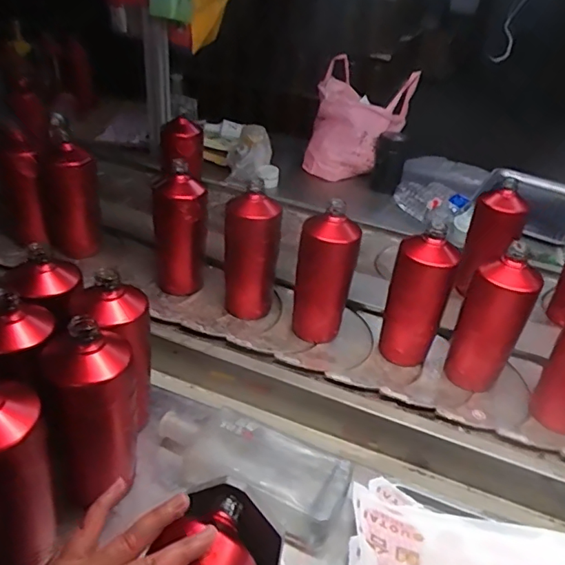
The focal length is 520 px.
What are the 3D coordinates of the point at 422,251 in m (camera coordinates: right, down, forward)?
(0.185, -0.041, 0.686)

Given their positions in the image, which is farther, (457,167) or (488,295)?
(457,167)

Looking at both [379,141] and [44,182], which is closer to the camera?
[44,182]

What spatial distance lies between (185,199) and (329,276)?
0.240 m

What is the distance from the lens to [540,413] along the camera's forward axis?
0.692m

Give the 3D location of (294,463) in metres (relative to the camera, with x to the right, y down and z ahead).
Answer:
(0.013, 0.202, 0.580)

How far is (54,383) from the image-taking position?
45.2cm

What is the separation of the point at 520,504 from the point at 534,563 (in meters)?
0.115

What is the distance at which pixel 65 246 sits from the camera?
1.104m

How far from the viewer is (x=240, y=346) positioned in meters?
0.762

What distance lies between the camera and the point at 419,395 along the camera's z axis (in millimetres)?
710

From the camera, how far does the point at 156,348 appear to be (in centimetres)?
74.2

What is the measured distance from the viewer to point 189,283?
2.887 ft

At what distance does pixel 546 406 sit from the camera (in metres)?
0.687

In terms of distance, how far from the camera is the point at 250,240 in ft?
2.482

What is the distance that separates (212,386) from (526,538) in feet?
1.435

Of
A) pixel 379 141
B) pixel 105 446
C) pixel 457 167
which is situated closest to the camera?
pixel 105 446

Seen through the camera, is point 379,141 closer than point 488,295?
No

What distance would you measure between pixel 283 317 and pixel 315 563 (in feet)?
1.280

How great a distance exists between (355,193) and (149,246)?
0.764 m

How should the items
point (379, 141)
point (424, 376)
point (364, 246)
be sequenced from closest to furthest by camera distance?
point (424, 376) → point (364, 246) → point (379, 141)

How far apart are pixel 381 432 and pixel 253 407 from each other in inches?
7.14

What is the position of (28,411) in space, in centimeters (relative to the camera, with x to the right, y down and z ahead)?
(-21.0, 10.7, 42.8)
